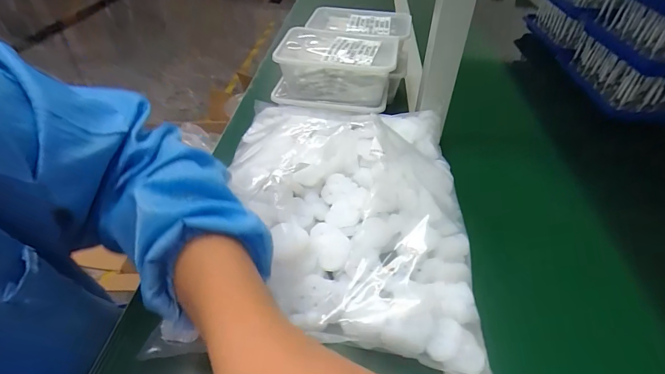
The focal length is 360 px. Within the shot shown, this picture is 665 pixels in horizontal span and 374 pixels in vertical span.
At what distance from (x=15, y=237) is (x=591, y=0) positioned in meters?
0.991

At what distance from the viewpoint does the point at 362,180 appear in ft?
1.411

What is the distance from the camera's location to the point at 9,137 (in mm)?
209

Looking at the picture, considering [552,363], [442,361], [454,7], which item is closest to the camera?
[442,361]

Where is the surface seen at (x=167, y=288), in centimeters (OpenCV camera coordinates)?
(-11.7, 7.2, 25.3)

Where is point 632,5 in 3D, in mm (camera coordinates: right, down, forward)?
(520, -315, 616)

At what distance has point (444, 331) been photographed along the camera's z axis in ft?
1.000

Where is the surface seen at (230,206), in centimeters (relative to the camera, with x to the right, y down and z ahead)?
(-7.3, 1.4, 25.6)

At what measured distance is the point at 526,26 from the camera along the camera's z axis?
96.9cm

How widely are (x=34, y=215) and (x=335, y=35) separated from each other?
43.2 centimetres

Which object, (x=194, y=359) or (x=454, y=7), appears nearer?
(x=194, y=359)

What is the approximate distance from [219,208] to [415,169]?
0.248 metres

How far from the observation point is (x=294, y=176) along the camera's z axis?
1.249 ft

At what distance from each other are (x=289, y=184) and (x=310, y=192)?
4.2 cm

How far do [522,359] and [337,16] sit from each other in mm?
710

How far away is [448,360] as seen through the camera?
293mm

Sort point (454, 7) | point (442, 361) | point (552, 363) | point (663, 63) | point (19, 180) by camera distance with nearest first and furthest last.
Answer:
point (19, 180) → point (442, 361) → point (454, 7) → point (663, 63) → point (552, 363)

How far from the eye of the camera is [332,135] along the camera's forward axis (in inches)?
17.03

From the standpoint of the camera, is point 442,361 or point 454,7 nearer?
point 442,361

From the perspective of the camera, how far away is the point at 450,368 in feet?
0.954

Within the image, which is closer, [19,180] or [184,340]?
[19,180]

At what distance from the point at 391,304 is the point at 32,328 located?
25.8 centimetres

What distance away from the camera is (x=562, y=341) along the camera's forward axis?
65.5cm
